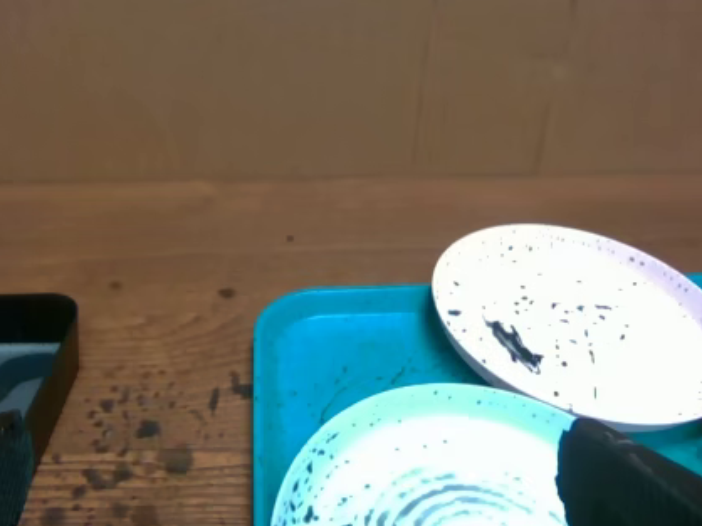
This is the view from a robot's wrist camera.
From the hand's current position, the white plate at (x=632, y=340) is to the right.
To center on the tray at (x=351, y=340), the arm must translate right.
The forward distance from the fingertips along the approach axis to the white plate at (x=632, y=340) is 22.1 cm.
The tray at (x=351, y=340) lies ahead of the gripper tips, along the gripper axis, by 23.4 cm.
